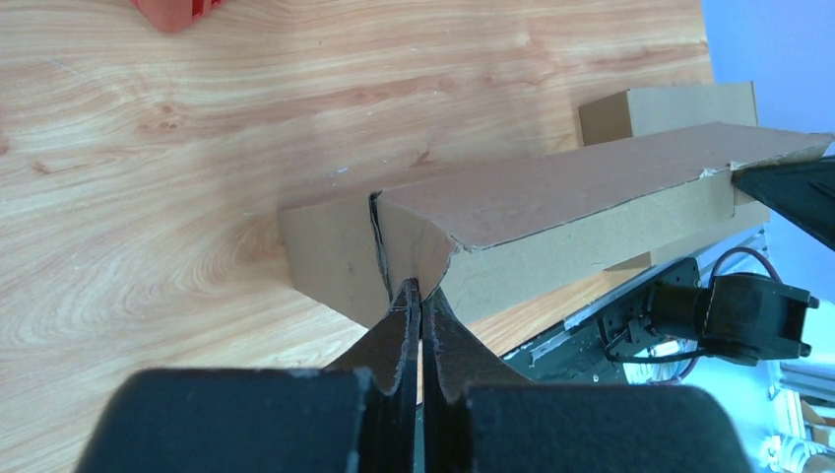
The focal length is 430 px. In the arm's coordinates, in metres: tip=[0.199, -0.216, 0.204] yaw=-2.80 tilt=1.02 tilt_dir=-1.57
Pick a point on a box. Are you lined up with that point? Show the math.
Box: pixel (499, 231)
Where the gripper would land if lowered vertically: (363, 281)
Error right in the picture ≈ 0.034 m
Error up in the picture ≈ 0.022 m
Picture right, in the arm's axes = (cos(yaw), sin(yaw)) = (cos(-2.80), sin(-2.80)) = (-0.942, -0.335)
Picture up, in the arm's axes = (-sin(yaw), cos(yaw)) = (0.335, -0.942)
Move = error right × picture right + error up × picture up = 0.034 × (-0.942, -0.335) + 0.022 × (0.335, -0.942) = (-0.025, -0.032) m
New position = tip + move = (0.199, -0.216) + (-0.025, -0.032) = (0.174, -0.248) m
Length of the move = √((-0.025)² + (-0.032)²) = 0.041 m
Lined up (within 0.02 m)? 0.041 ≥ 0.02, so no
